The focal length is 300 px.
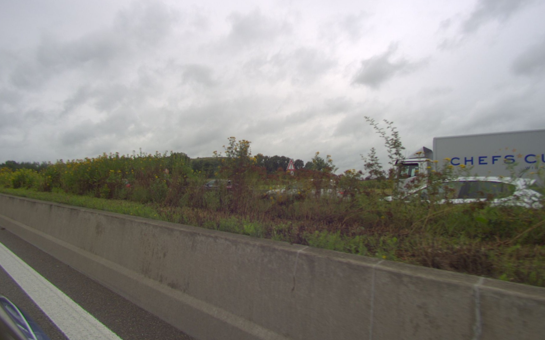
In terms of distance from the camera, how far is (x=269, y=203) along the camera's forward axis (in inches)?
211

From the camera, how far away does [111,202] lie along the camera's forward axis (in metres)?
6.85

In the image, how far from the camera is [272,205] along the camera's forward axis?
205 inches

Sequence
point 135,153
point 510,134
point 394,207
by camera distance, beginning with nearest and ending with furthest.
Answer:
1. point 394,207
2. point 135,153
3. point 510,134

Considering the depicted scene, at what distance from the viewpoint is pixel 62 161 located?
1280 centimetres

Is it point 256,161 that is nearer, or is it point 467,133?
point 256,161

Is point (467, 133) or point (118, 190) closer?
point (118, 190)

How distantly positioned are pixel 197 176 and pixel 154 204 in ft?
3.66

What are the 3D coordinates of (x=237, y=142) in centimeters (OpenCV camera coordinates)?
(-59, -46, 511)

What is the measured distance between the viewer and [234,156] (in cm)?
526

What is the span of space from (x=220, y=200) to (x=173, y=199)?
1340mm

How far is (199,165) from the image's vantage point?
228 inches

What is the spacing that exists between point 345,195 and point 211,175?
2.71 meters

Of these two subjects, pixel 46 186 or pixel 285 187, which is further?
pixel 46 186

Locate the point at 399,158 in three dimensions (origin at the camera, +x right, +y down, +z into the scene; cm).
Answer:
(140, -12, 338)

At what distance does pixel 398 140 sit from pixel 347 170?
2.83ft

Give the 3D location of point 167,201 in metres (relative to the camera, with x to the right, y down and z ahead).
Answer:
(-2.19, 0.63, 6.27)

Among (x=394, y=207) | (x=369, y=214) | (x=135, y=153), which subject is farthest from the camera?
(x=135, y=153)

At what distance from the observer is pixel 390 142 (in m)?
3.55

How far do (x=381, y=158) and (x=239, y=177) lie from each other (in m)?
2.49

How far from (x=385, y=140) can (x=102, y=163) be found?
8724mm

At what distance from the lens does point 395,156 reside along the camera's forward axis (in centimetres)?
338

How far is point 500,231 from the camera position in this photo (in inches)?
118
